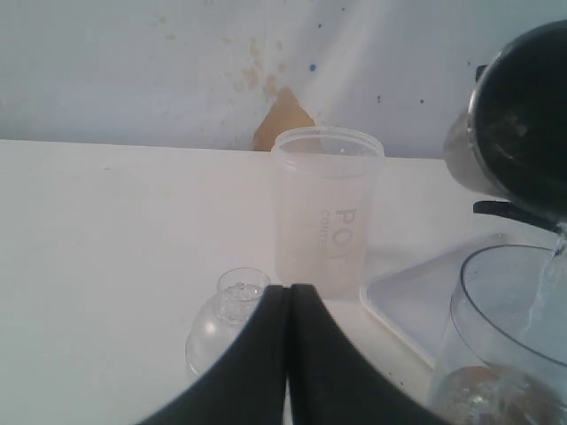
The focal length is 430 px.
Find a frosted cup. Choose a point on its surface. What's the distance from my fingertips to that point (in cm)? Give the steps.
Where the fingertips would meet: at (288, 309), depth ≈ 12.0 cm
Frosted cup: at (328, 167), depth ≈ 34.9 cm
Ahead = object depth - fingertip depth = 34.9 - 12.0 = 22.9 cm
Right of the fingertips ≈ 3.5 cm
Down from the fingertips ≈ -5.2 cm
Total distance = sqrt(ahead^2 + right^2 + down^2) = sqrt(22.9^2 + 3.5^2 + (-5.2)^2) = 23.7 cm
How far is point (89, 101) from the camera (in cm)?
69.2
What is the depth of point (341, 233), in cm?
36.9
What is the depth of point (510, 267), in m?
0.229
